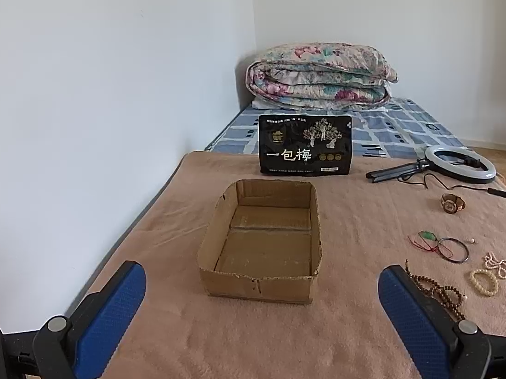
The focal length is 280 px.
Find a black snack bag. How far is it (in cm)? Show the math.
Position in the image: (305, 150)
Edges: (258, 144), (351, 144)
Span in the image = 351 - 258 = 93 px
Physical span ≈ 23.6 cm
Depth = focal length * physical span / span in the image = 280 * 23.6 / 93 = 71.1 cm
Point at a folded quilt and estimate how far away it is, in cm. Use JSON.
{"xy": [320, 75], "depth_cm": 125.4}
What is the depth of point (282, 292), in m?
0.364
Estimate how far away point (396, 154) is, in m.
0.835
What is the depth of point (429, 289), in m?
0.364
